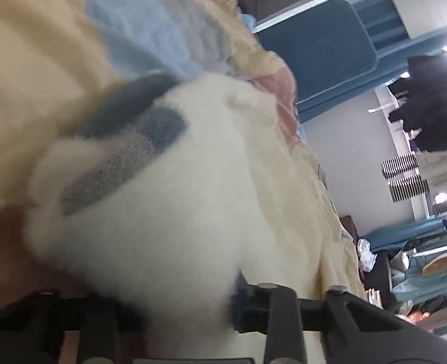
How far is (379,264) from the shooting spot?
1.999 metres

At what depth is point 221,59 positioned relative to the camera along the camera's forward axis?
474 mm

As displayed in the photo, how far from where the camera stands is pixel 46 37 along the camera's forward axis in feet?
0.572

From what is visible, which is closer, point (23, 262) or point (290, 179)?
point (23, 262)

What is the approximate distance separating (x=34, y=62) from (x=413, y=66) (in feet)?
5.937

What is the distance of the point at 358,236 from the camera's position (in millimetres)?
2395

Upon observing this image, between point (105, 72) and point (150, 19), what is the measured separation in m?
0.141

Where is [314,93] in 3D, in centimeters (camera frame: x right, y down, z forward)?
(39.2, -37.4, 129.7)

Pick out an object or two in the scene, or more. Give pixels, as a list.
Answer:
- fuzzy white garment (159, 219)

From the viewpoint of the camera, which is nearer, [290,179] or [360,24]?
[290,179]

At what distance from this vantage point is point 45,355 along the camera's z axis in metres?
0.055

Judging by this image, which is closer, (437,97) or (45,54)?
(45,54)

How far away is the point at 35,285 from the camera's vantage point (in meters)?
0.123

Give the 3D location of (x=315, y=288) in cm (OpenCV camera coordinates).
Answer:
(12.6, 14.0, 40.5)

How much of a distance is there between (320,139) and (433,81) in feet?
3.347

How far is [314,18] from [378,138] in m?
1.183

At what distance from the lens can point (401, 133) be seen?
194.5 centimetres

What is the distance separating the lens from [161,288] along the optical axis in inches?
3.89
